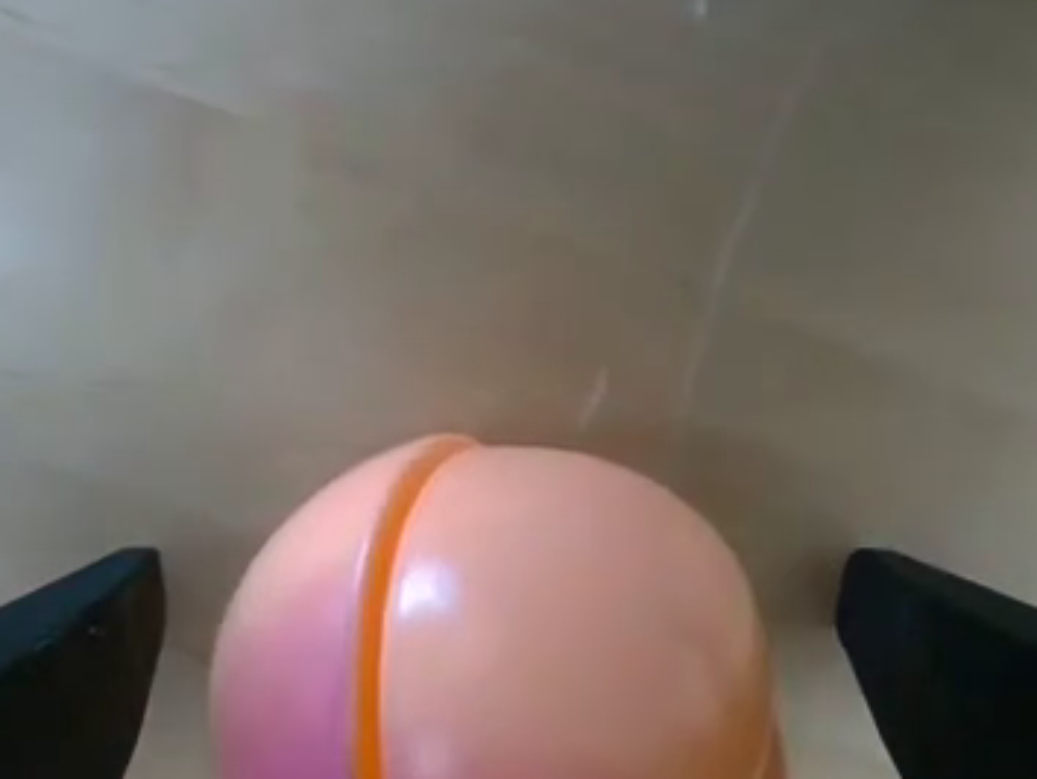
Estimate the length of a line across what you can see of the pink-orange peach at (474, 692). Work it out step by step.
True span ≈ 5.1 cm
Opposite edges: (212, 692), (774, 692)
Apparent span = 774 - 212 = 562 px
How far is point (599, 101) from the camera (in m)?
0.101
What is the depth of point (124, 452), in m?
0.108
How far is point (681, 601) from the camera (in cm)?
8.1
